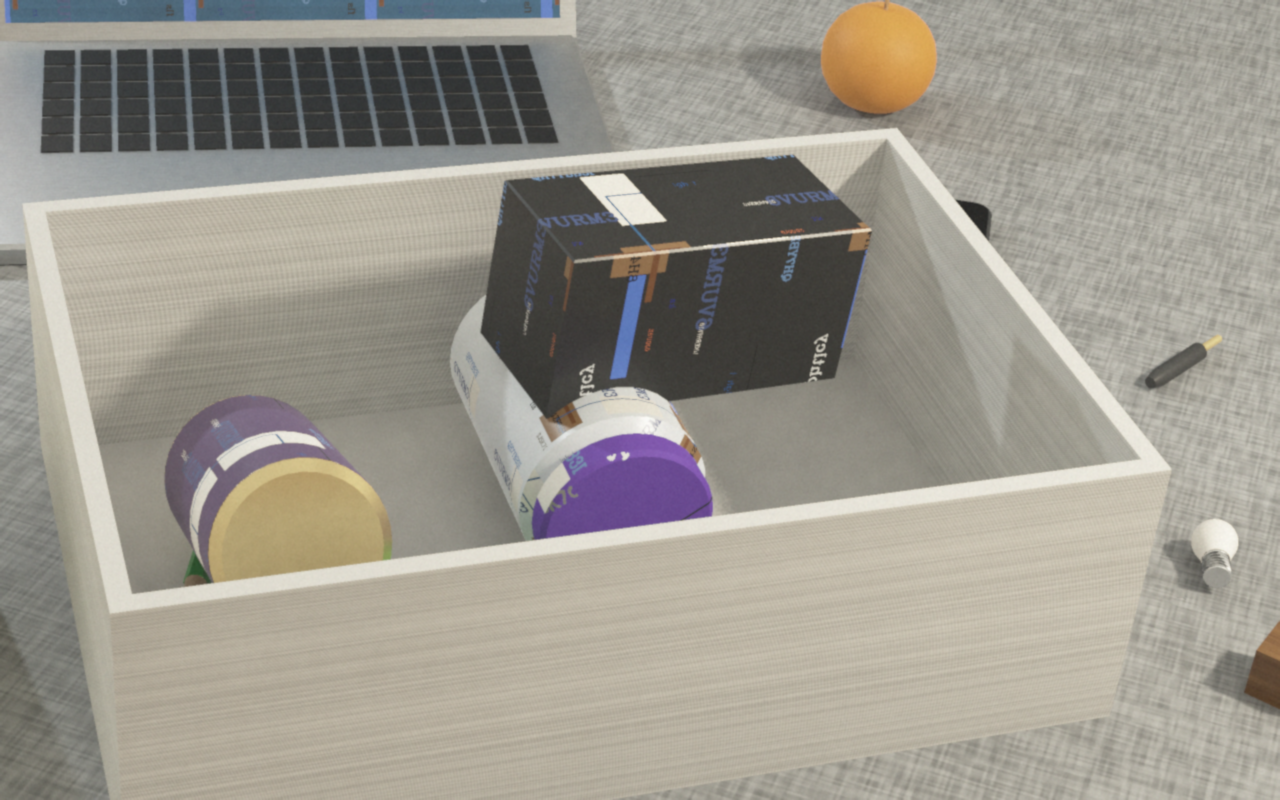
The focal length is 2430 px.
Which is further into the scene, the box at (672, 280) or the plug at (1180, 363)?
Of the box at (672, 280) and the plug at (1180, 363), the one sitting further away is the plug.

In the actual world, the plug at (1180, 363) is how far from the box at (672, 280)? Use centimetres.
The distance separating the plug at (1180, 363) and the box at (672, 280) is roughly 32.9 centimetres.

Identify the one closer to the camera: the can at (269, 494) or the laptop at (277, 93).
Comparing the can at (269, 494) and the laptop at (277, 93), the smaller distance from the camera belongs to the can.

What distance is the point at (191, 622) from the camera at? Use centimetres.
The scene depth at the point at (191, 622) is 78.4 centimetres.

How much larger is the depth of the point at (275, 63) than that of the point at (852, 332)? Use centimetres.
The distance from the camera to the point at (275, 63) exceeds that to the point at (852, 332) by 18.7 centimetres.

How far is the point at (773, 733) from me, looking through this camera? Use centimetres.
From the viewpoint of this photo, the point at (773, 733) is 89.7 centimetres away.

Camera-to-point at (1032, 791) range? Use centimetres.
The scene depth at the point at (1032, 791) is 91.2 centimetres.

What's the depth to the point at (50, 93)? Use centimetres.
The depth of the point at (50, 93) is 126.9 centimetres.

